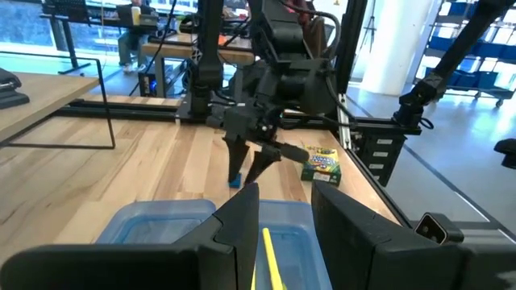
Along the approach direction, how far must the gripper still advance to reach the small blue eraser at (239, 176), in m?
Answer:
0.337 meters.
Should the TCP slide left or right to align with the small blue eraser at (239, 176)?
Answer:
Left.
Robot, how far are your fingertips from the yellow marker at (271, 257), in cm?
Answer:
24.9 centimeters.
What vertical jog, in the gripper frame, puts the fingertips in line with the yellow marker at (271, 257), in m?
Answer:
Down: 0.187 meters.
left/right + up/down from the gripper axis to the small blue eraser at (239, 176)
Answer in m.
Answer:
Left: 0.051 meters / down: 0.157 meters.
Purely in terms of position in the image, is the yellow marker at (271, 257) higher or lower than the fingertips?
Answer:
Lower.
